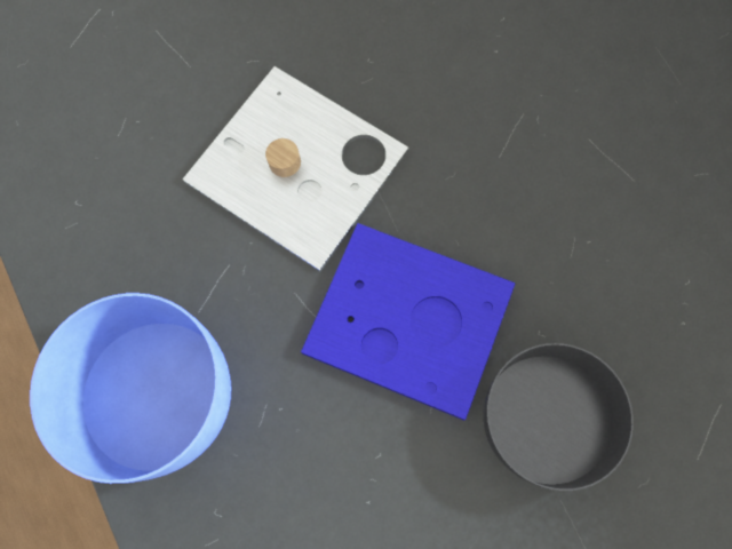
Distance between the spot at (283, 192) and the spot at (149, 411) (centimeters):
24.0
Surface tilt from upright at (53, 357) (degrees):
1
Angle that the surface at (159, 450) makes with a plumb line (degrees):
90
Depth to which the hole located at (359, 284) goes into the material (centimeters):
0.9
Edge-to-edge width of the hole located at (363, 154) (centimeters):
4.5
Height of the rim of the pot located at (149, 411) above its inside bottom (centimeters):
7.9
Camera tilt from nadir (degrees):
16
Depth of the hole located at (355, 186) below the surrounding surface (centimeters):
0.4
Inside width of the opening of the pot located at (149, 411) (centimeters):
14.6
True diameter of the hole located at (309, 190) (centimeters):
2.4
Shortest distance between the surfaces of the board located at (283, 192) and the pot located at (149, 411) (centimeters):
10.9
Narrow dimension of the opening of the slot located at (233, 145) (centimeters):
1.1
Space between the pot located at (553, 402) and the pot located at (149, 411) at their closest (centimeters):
21.9
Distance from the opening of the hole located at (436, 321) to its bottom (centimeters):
0.6
